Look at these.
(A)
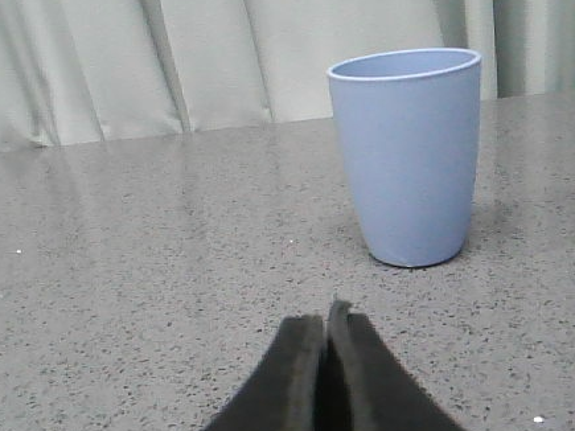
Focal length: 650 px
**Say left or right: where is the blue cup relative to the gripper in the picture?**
Right

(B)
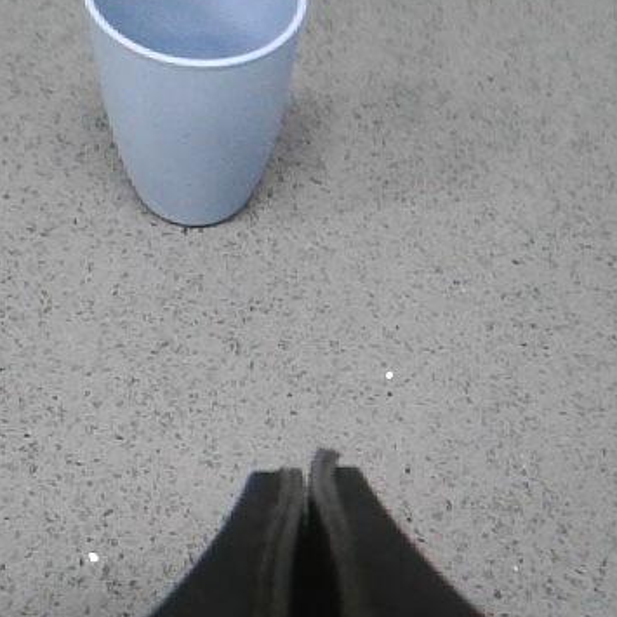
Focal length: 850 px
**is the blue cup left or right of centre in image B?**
Left

